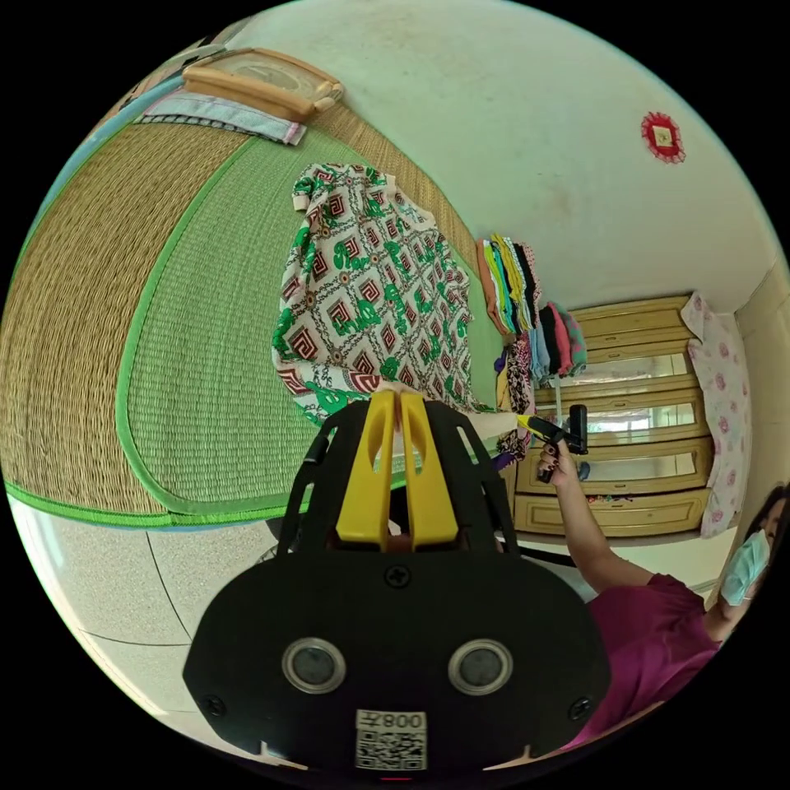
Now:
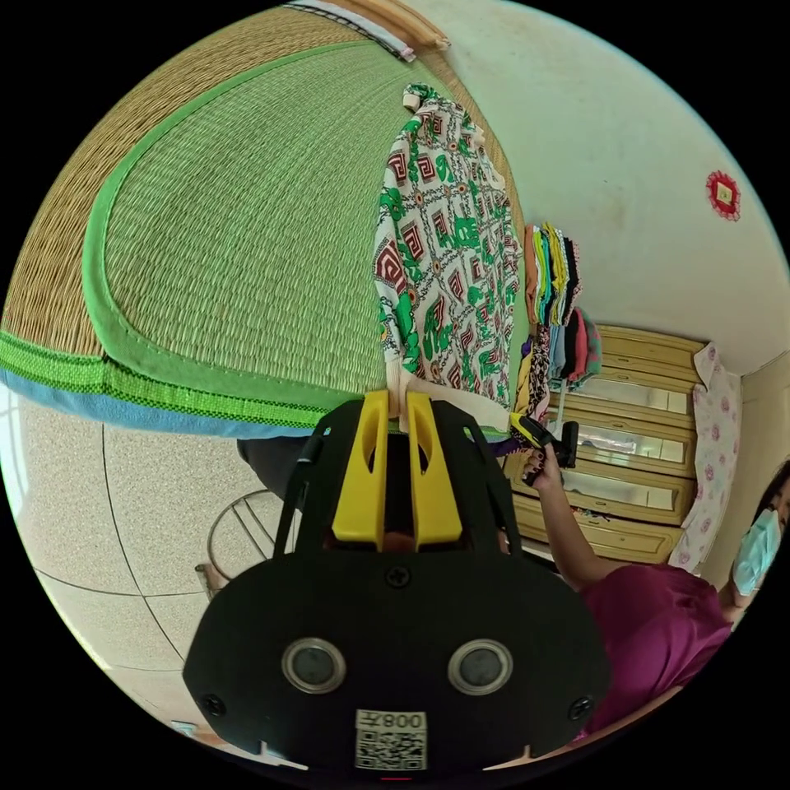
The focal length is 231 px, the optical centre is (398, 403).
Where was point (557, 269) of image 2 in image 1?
[512, 280]
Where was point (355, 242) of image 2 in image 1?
[276, 388]
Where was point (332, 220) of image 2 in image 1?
[254, 381]
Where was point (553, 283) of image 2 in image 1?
[511, 295]
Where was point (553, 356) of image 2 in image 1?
[537, 357]
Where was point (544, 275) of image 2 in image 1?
[501, 288]
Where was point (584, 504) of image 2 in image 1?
[603, 490]
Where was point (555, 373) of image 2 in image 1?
[544, 371]
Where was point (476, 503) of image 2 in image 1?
on the gripper
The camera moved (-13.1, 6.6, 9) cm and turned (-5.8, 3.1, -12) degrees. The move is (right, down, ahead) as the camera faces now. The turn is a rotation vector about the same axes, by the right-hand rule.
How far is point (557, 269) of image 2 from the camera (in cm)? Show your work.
Match in image 1: (512, 280)
Lens distortion: too large to triangulate
Depth by eye ≈ 84.2 cm
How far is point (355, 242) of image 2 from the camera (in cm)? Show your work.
Match in image 1: (276, 388)
Lens distortion: too large to triangulate
Depth by eye ≈ 18.4 cm
